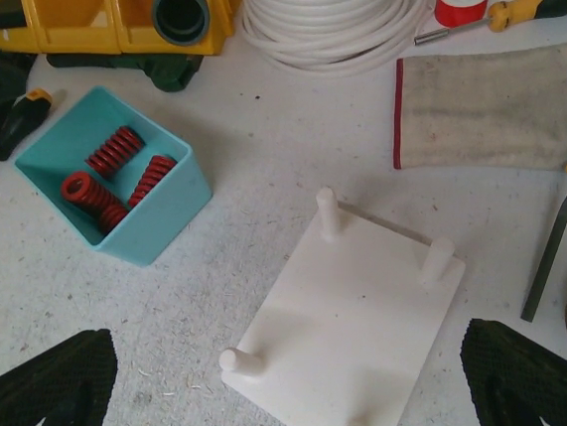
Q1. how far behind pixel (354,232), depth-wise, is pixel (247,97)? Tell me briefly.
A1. From the viewpoint, pixel (247,97) is farther than pixel (354,232) by approximately 10.5 centimeters.

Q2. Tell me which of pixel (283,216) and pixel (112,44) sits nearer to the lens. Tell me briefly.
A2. Between pixel (112,44) and pixel (283,216), the nearer to the camera turns out to be pixel (283,216).

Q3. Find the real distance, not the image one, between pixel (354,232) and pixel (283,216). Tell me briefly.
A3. A straight line from pixel (354,232) to pixel (283,216) would be 6.7 centimeters long.

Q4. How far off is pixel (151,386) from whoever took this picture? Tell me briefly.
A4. From the viewpoint of this photo, pixel (151,386) is 29.7 centimeters away.

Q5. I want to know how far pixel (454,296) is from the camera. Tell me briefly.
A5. From where the picture was taken, pixel (454,296) is about 28.8 centimeters away.

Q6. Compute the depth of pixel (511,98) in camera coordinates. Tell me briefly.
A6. The estimated depth of pixel (511,98) from the camera is 33.0 centimeters.

